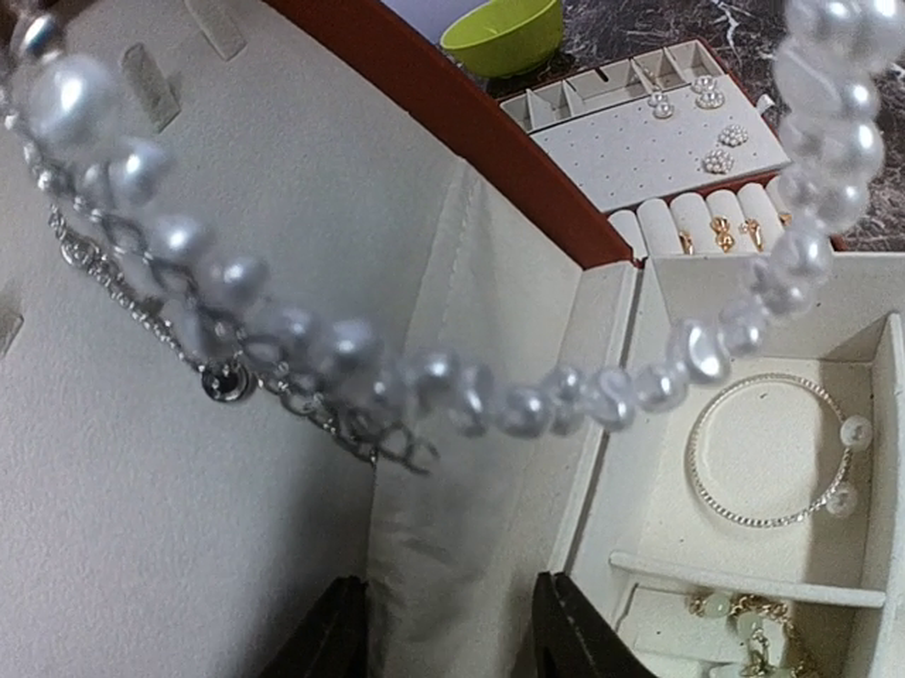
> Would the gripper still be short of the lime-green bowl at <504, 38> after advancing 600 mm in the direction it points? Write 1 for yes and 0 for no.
0
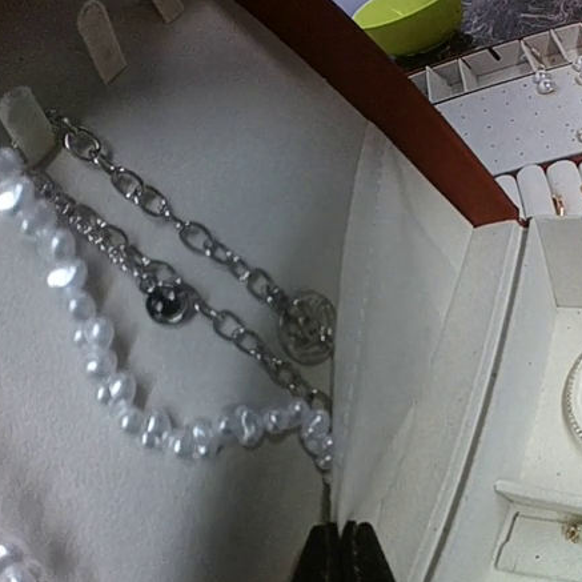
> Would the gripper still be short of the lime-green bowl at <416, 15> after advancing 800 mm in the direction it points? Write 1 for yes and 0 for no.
0
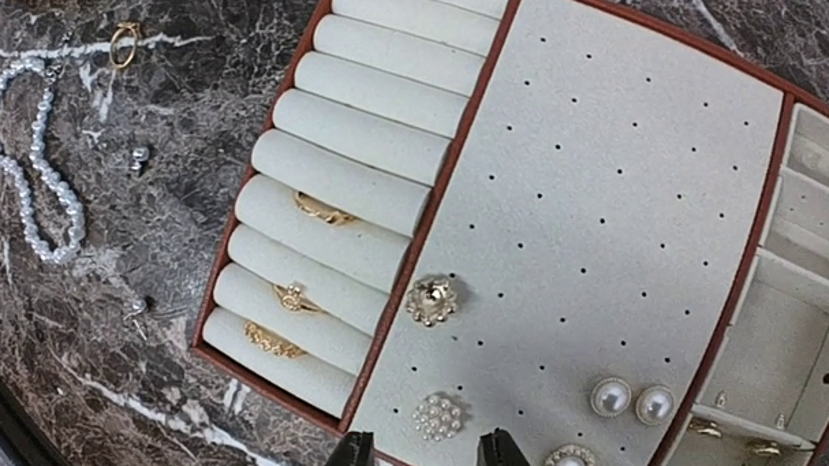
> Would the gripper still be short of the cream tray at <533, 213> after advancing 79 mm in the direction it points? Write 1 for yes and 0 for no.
0
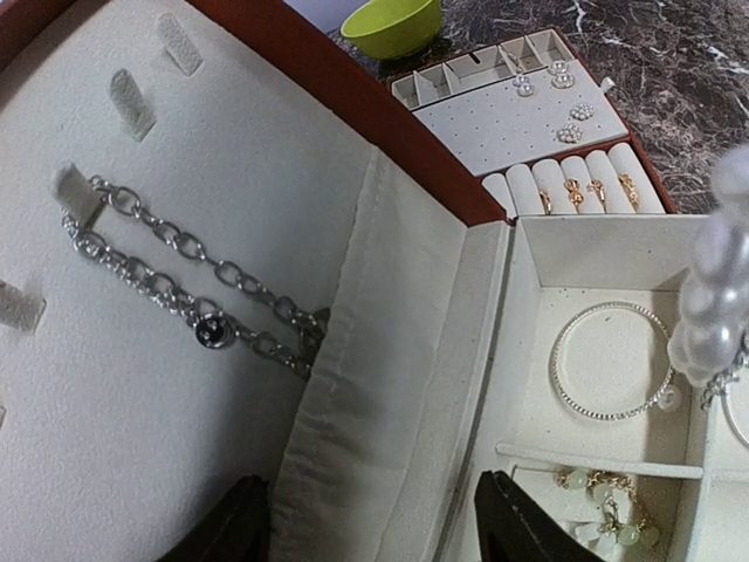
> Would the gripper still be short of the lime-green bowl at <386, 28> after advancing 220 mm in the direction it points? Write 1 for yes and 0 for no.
1
